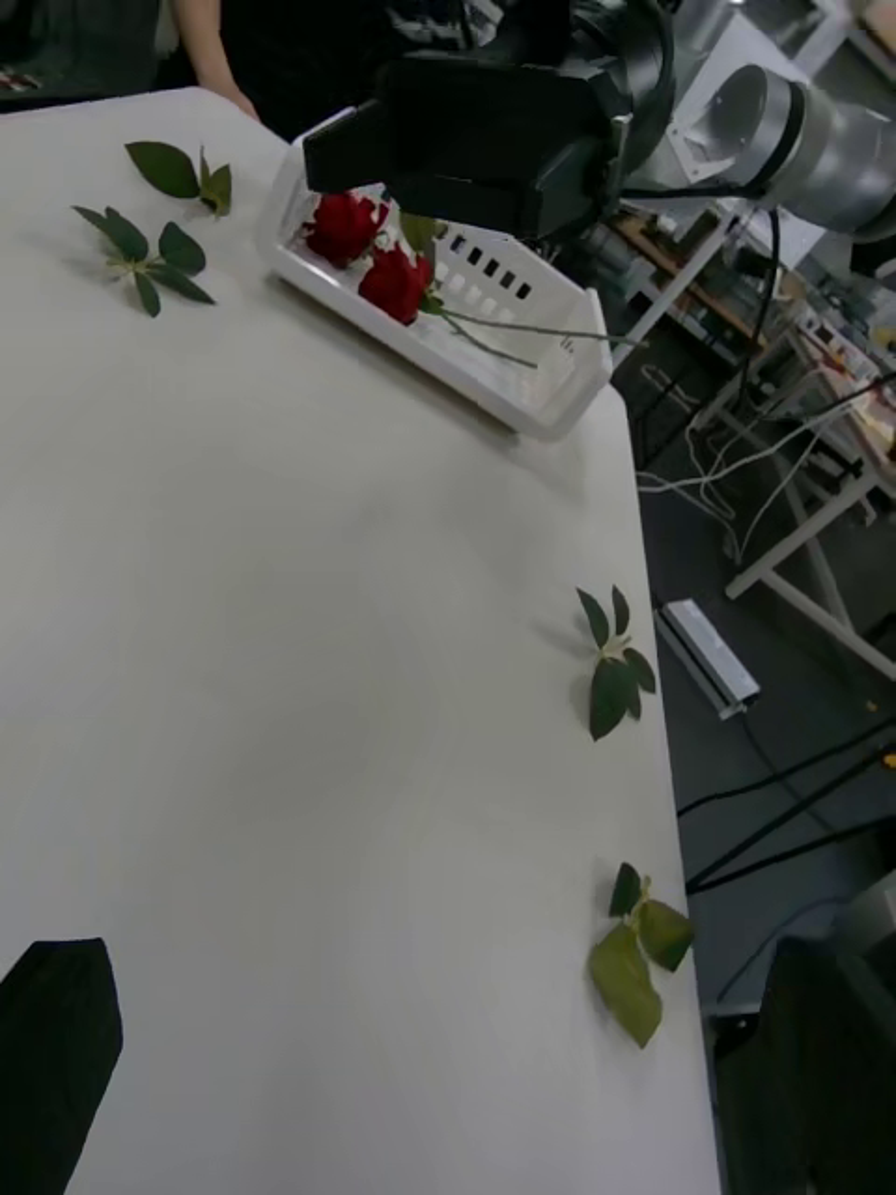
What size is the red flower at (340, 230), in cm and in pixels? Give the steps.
Physical size ~ 6.9 cm
Opposite edges: (325, 257), (358, 199)
Size in the image = sqrt((358 - 325)**2 + (257 - 199)**2) = 67 px
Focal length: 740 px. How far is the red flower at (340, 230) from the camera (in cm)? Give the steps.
Distance from the camera = focal length * physical size / size in the image = 740 * 6.9 / 67 = 76.2 cm
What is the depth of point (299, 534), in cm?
49.2
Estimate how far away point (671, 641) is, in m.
2.287
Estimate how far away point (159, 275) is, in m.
0.595
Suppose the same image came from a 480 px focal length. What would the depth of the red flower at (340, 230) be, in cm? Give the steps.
Distance from the camera = focal length * physical size / size in the image = 480 * 6.9 / 67 = 49.4 cm
